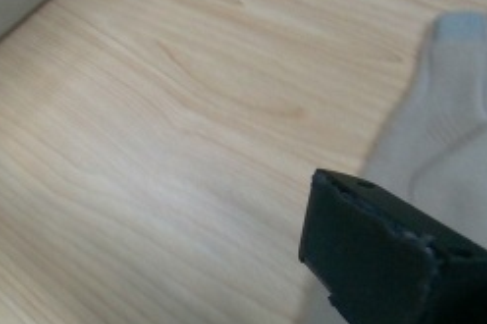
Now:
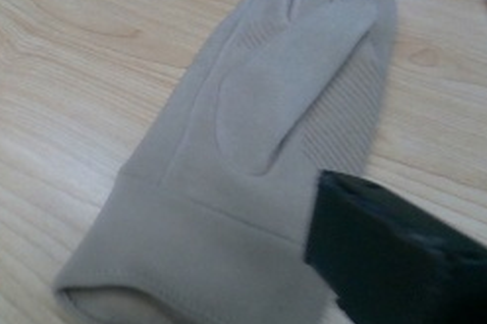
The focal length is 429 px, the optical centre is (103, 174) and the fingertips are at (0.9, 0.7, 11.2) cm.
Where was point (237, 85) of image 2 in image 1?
[437, 193]
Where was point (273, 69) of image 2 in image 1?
[481, 179]
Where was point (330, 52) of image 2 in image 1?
out of view
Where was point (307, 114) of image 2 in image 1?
out of view
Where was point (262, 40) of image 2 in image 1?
[458, 138]
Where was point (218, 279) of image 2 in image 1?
out of view
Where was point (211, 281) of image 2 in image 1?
out of view
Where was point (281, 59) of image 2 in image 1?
out of view
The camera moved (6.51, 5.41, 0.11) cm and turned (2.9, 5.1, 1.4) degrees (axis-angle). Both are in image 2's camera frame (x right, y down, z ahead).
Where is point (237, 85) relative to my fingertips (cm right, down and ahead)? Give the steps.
Same point in image 1: (437, 193)
Lens distortion: small
Without the rotation = (437, 193) rotated by (-2.9, -5.1, -1.4) degrees = (381, 206)
Parallax in x = 381 - 237 = 144 px
Pixels from centre = 381 - 103 = 278 px
Depth = (focal length * move right - pixels from centre * move ahead) / parallax = (429 * 6.51 - 278 * 0.11) / 144 = (2792.79 - 30.58) / 144 = 2762.21 / 144 = 19.2 cm
Right of the camera = (x - centre x) * depth / focal length = (237 - 103) * 19.2 / 429 = 6.0 cm
Down from the camera = (y - centre y) * depth / focal length = (85 - 174) * 19.2 / 429 = -4.0 cm
Offset = (right, down, depth) - fingertips = (6.0, -4.0, 19.2) - (0.9, 0.7, 11.2) = (5.1, -4.7, 8.0) cm
Between the fingers? no
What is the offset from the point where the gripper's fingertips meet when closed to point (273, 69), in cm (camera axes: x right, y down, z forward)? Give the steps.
Same point in image 1: (481, 179)
Lens distortion: small
Without the rotation = (481, 179) rotated by (-2.9, -5.1, -1.4) degrees = (419, 191)
Parallax in x = 419 - 273 = 146 px
Pixels from centre = 419 - 103 = 316 px
Depth = (focal length * move right - pixels from centre * move ahead) / parallax = (429 * 6.51 - 316 * 0.11) / 146 = (2792.79 - 34.76) / 146 = 2758.03 / 146 = 18.9 cm
Right of the camera = (x - centre x) * depth / focal length = (273 - 103) * 18.9 / 429 = 7.5 cm
Down from the camera = (y - centre y) * depth / focal length = (69 - 174) * 18.9 / 429 = -4.6 cm
Offset = (right, down, depth) - fingertips = (7.5, -4.6, 18.9) - (0.9, 0.7, 11.2) = (6.6, -5.3, 7.7) cm
Between the fingers? no
